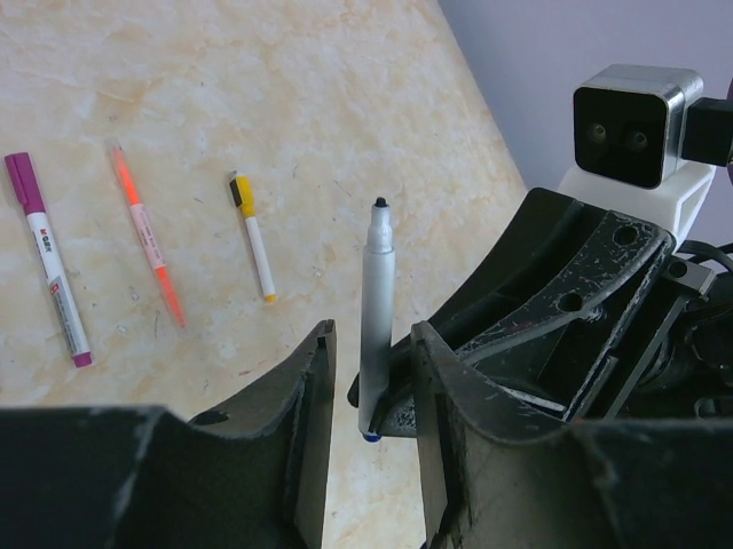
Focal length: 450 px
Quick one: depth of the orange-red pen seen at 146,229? 31.6 cm
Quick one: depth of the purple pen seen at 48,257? 27.2 cm
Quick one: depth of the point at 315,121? 46.0 cm
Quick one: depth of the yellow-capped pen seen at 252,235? 37.2 cm
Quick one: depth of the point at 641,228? 16.0 cm
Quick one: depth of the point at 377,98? 53.4 cm
